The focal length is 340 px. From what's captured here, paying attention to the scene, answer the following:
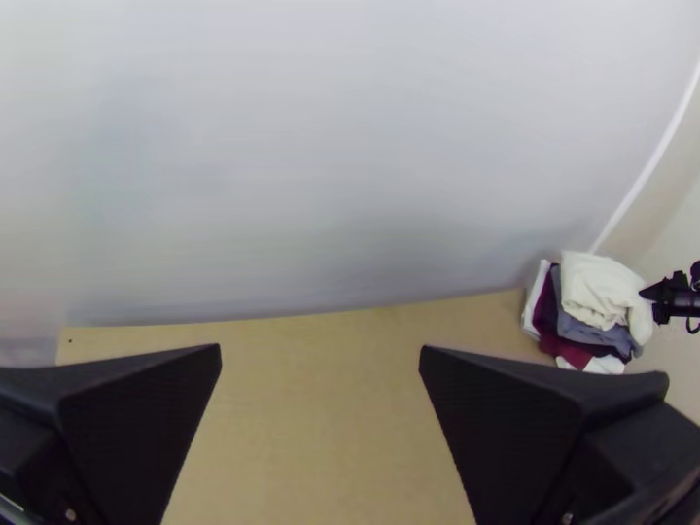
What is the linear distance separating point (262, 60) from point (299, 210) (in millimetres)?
222

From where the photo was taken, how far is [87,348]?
1.339 feet

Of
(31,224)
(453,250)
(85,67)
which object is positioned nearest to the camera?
(85,67)

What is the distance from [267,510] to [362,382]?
0.248 meters

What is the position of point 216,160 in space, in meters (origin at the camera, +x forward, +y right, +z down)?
(0.368, -0.159, -0.124)

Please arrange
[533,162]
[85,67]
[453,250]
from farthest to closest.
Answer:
[453,250] > [533,162] > [85,67]

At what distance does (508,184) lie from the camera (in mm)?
567

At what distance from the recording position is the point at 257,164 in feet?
1.288

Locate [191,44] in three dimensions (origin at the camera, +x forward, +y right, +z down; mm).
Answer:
(255, -152, -220)

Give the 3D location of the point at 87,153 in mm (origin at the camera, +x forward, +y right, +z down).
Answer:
(288, -302, -132)

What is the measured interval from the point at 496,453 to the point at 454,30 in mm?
425

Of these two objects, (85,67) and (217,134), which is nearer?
(85,67)

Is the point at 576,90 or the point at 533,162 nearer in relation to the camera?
the point at 576,90

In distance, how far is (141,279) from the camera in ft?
1.519

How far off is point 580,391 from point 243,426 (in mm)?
461

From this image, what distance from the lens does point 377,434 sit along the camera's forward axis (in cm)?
45.5

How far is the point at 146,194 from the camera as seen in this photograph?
1.193ft

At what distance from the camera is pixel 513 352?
624 mm

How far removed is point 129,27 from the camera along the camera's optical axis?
21.2 centimetres

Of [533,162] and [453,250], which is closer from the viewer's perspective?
[533,162]

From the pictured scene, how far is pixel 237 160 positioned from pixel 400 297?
18.70 inches

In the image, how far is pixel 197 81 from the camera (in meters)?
0.288

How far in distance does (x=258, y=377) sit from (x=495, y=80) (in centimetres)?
55.8
